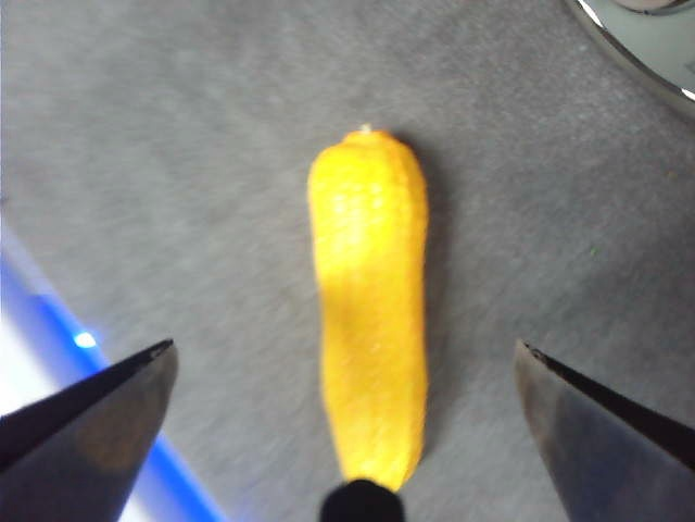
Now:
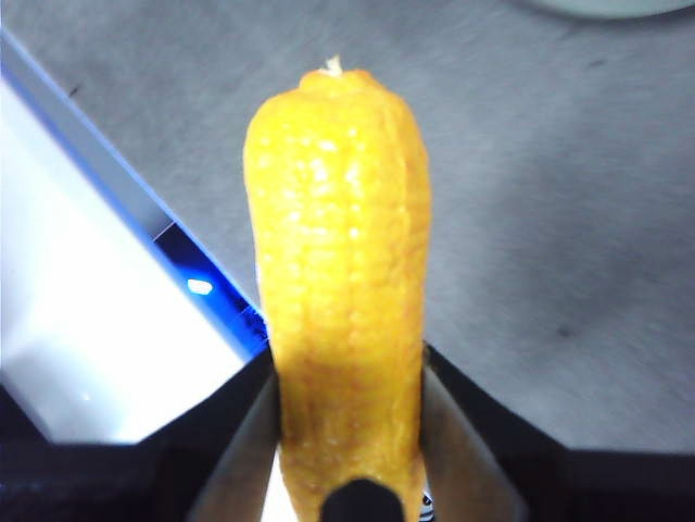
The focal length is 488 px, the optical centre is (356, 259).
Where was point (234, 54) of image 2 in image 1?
[227, 163]
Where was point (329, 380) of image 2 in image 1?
moved
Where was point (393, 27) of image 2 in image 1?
[475, 136]
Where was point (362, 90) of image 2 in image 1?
moved
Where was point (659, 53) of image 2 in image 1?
out of view
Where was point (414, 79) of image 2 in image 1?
[502, 221]
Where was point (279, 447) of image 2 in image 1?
on the gripper
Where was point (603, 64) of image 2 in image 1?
out of view
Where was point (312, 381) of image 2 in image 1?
moved
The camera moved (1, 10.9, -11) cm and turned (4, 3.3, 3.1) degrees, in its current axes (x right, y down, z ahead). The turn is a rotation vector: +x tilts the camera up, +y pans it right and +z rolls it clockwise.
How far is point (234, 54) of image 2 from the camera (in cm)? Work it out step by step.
In image 1: (227, 163)
Lens distortion: small
With the camera's turn undone = (227, 163) rotated by (-4, -3.3, -3.1) degrees = (194, 204)
Shift in y = 204 - 54 = 150 px
Pixels from centre = 204 - 259 = -55 px
Depth = (focal length * move down - pixels from centre * move ahead) / shift = (488 * 10.9 - (-55) * (-11)) / 150 = (5319.2 - 605) / 150 = 4714.2 / 150 = 31.4 cm
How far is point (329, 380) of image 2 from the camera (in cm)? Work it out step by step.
In image 1: it moved, so can't triangulate
Depth by eye: about 10.3 cm
